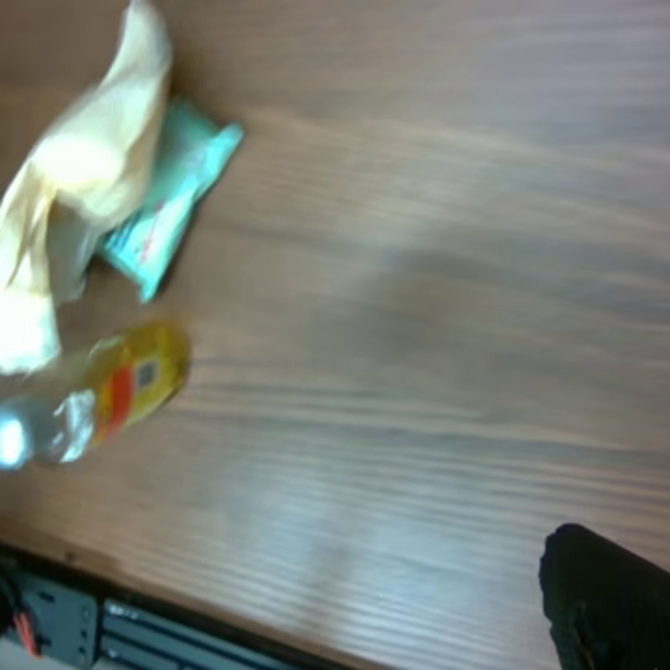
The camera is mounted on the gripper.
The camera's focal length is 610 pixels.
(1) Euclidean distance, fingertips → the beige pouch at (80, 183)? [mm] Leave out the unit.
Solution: 249
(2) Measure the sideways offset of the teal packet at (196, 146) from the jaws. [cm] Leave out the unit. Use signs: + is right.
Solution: -3.8
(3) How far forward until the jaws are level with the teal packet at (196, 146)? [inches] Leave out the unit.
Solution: 12.3
